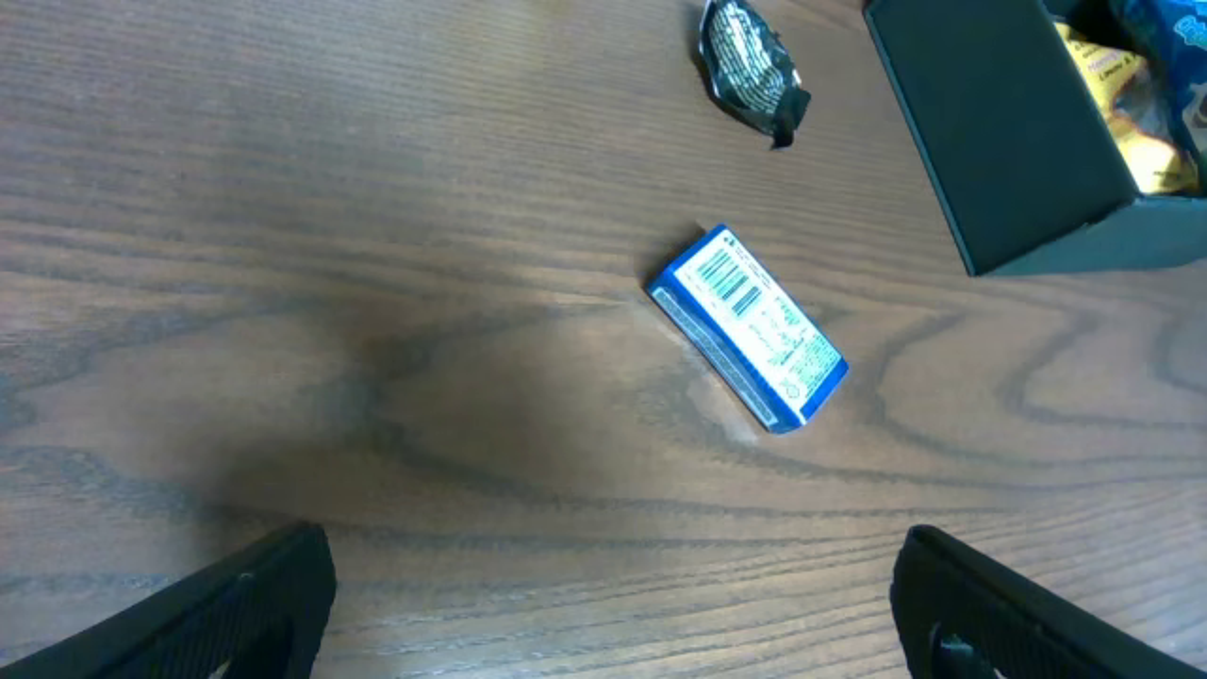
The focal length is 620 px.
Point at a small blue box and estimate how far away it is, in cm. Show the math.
Position in the image: (751, 331)
Edge pixels: (682, 253), (818, 407)
Apparent size = sqrt((818 - 682)**2 + (407 - 253)**2) = 205 px
True size ~ 7.6 cm
Depth = focal length * true size / apparent size = 620 * 7.6 / 205 = 23.0 cm
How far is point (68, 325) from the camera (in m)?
0.167
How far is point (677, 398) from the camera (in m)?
0.230
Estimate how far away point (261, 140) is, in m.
0.204
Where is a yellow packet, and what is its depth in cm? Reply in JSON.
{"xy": [1113, 66], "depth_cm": 36.0}
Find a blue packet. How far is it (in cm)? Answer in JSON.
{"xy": [1175, 44], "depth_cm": 34.8}
